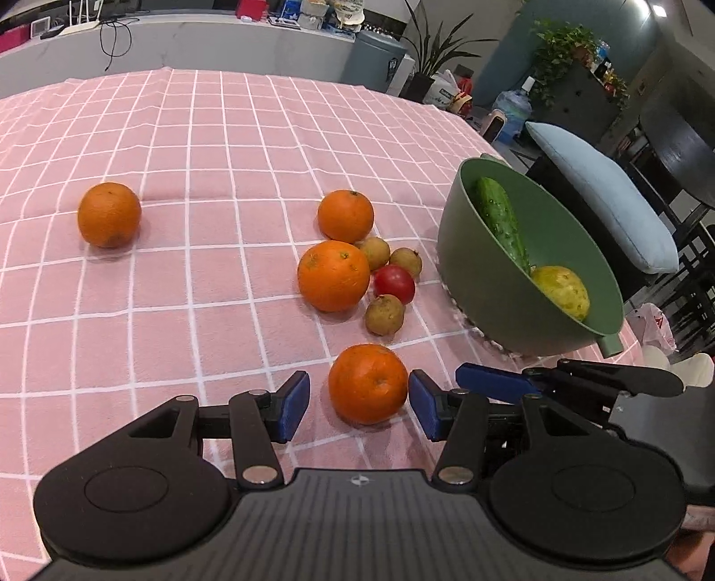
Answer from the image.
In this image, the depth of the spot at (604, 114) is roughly 2.15 m.
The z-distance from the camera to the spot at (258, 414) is 0.09 m.
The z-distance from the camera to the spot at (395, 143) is 0.41 m.
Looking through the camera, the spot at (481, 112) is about 2.22 m away.
